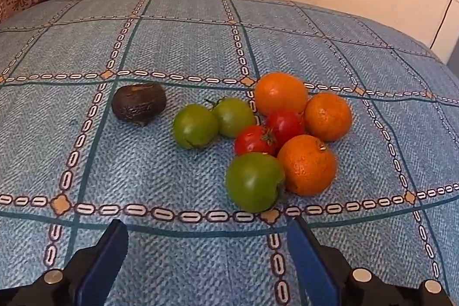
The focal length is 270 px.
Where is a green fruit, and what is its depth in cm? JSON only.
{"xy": [254, 177], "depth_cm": 13.9}
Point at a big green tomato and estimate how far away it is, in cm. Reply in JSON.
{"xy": [235, 115], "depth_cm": 17.9}
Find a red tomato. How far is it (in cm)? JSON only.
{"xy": [254, 138], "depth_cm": 16.2}
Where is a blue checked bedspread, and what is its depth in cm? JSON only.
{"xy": [15, 173], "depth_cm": 15.1}
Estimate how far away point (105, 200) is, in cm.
14.9
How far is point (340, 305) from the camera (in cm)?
6.3
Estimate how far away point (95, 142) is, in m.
0.17
